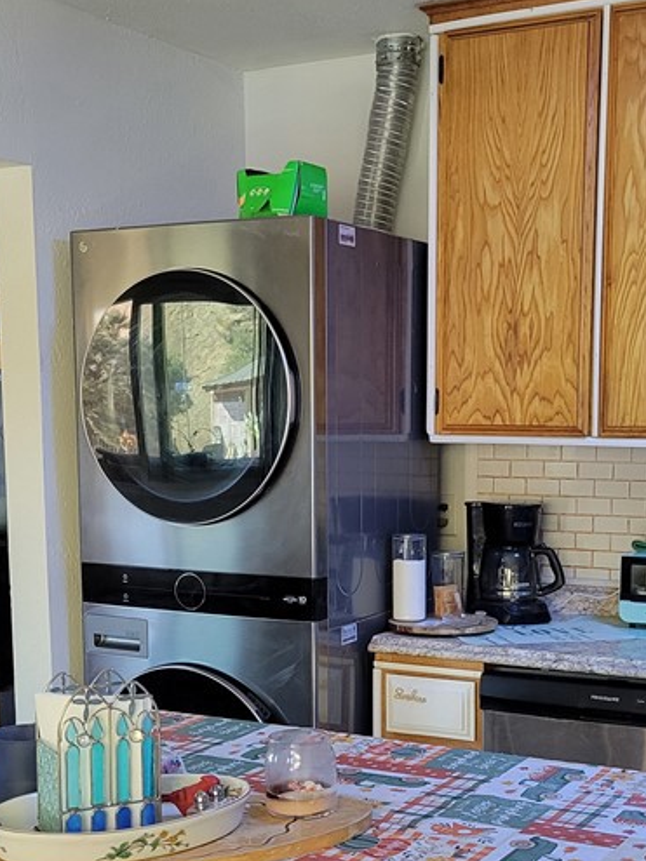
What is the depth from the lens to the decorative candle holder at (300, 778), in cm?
176.4
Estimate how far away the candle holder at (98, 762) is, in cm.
166.4
